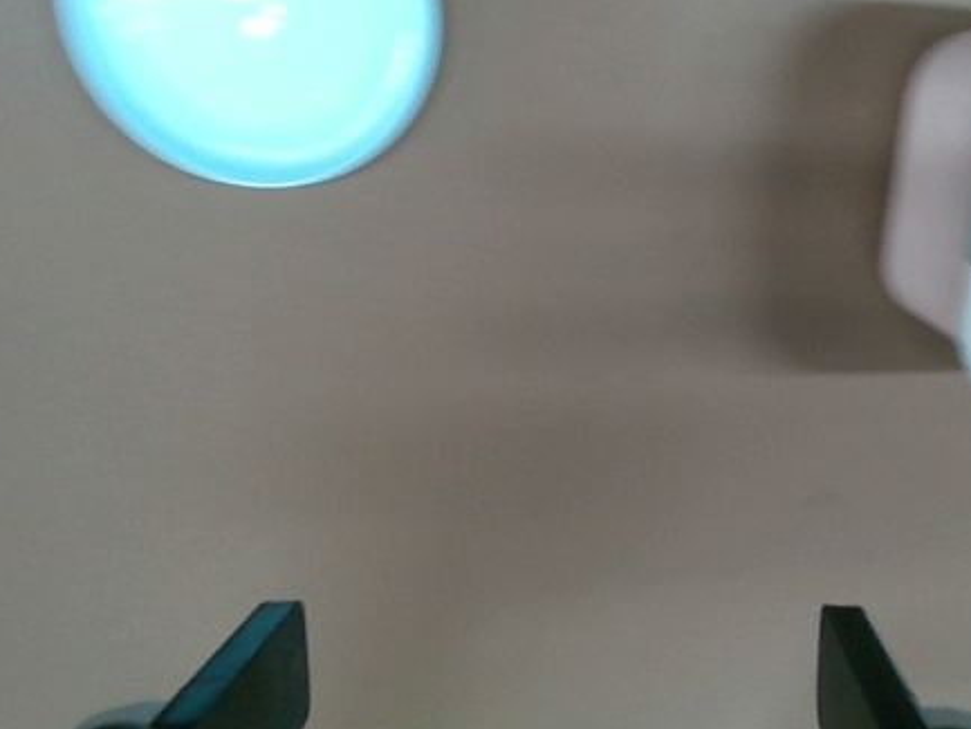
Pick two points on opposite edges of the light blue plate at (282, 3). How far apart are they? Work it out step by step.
True size ≈ 19.4 cm
Opposite edges: (54, 3), (440, 3)
Size in the image = 440 − 54 = 386 px
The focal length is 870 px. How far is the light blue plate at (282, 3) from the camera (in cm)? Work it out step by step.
Distance from the camera = focal length × true size ÷ size in the image = 870 × 19.4 ÷ 386 = 43.7 cm
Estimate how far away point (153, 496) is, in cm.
53.7
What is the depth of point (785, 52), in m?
0.56
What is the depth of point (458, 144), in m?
0.52
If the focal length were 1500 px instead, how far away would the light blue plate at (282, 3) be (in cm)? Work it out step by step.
Distance from the camera = focal length × true size ÷ size in the image = 1500 × 19.4 ÷ 386 = 75.4 cm
